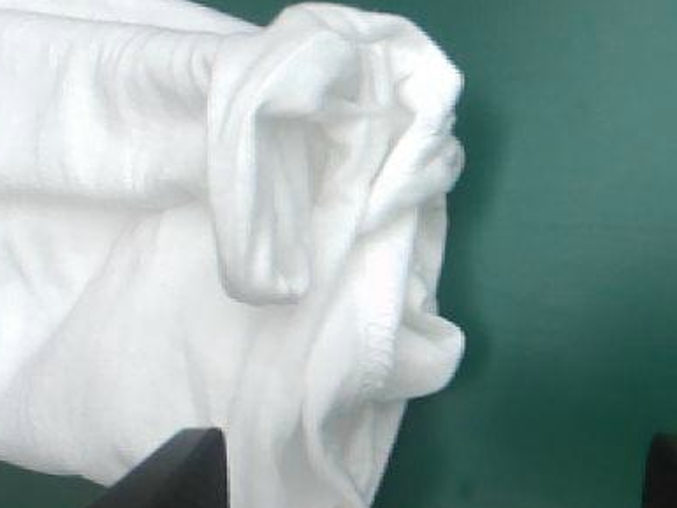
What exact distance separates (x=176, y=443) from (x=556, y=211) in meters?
0.122

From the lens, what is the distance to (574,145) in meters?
0.206

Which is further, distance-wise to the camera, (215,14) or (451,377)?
(215,14)

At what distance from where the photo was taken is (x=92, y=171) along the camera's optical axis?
0.740 feet

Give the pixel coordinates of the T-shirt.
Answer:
(306, 183)

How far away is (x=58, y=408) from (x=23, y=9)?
117mm

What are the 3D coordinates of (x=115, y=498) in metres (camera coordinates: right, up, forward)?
(-0.024, -0.027, 0.099)

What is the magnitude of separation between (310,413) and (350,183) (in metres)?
0.048

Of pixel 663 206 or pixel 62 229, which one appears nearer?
pixel 663 206

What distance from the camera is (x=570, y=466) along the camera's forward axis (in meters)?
0.200

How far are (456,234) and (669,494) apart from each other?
11.5cm

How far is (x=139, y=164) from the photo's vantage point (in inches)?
8.65

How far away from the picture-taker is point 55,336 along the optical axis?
0.232 metres

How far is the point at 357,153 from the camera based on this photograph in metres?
0.179

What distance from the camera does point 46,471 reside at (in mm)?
241

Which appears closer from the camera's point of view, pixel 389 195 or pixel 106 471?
pixel 389 195

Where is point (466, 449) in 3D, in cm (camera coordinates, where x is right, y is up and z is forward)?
(3.1, -4.8, 20.9)

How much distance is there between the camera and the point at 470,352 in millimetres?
211
